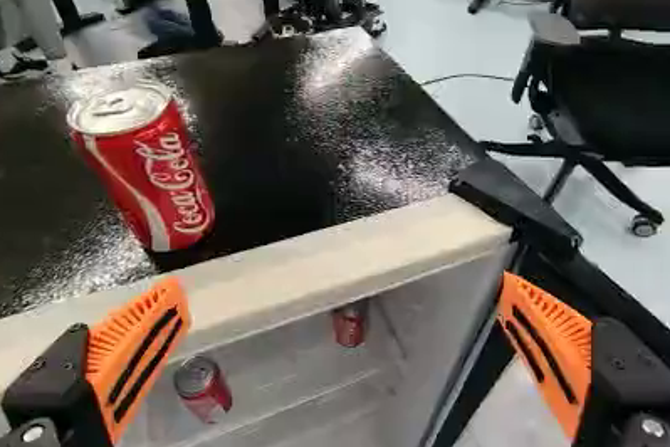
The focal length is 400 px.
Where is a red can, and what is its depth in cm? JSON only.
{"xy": [130, 131], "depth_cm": 20.6}
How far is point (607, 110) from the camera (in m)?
1.052
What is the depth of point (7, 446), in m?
0.101
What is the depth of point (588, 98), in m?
1.084
